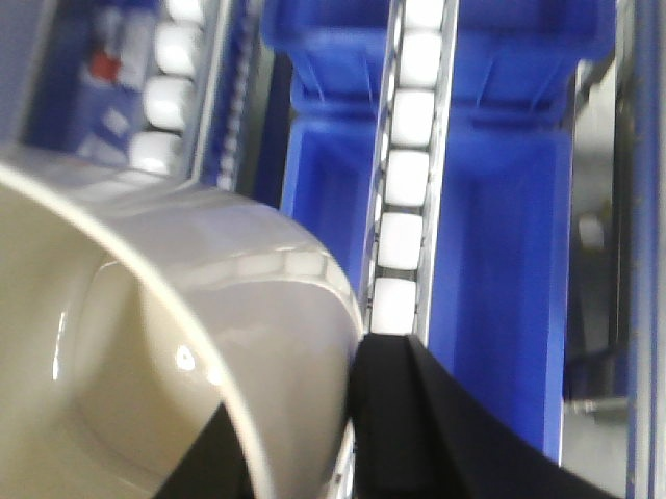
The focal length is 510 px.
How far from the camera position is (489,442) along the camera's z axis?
74 millimetres

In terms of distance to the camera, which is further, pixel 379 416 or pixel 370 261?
pixel 370 261

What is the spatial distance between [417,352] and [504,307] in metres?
0.664

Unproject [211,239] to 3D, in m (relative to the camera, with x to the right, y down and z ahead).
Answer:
(-0.021, 0.001, 0.091)

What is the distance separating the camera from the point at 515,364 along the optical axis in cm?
68.6

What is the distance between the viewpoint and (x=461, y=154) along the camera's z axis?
698 millimetres

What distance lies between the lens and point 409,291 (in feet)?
0.896

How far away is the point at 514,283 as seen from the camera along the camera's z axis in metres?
0.716

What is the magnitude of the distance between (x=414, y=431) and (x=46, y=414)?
0.372ft

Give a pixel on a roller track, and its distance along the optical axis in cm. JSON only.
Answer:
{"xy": [406, 156], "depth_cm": 29.2}

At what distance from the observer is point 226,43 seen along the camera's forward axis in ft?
1.139

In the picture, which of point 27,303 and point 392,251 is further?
point 392,251

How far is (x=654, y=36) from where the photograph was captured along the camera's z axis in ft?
1.152

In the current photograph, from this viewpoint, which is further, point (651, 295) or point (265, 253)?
point (651, 295)

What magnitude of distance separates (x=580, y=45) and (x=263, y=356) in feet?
1.795

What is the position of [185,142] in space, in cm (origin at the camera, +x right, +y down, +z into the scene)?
(-8.4, -5.4, 29.7)

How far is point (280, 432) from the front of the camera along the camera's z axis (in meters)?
0.079

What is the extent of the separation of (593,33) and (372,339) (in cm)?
52.5
